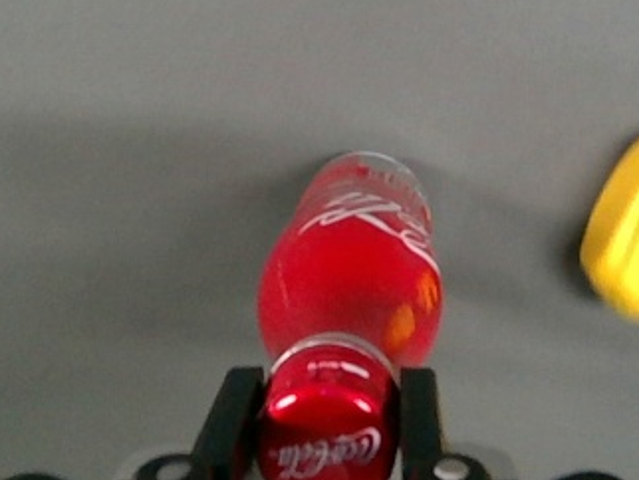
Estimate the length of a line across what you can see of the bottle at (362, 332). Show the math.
Physical span ≈ 4.5 cm
Opposite edges: (260, 332), (435, 332)
Span in pixels = 435 − 260 = 175 px
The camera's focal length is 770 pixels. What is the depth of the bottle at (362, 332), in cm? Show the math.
Distance from the camera = focal length × physical span ÷ span in pixels = 770 × 4.5 ÷ 175 = 19.8 cm
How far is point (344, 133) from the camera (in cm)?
32.7
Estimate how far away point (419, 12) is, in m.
0.315
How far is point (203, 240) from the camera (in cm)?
34.1
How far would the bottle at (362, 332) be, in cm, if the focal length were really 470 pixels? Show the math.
Distance from the camera = focal length × physical span ÷ span in pixels = 470 × 4.5 ÷ 175 = 12.1 cm
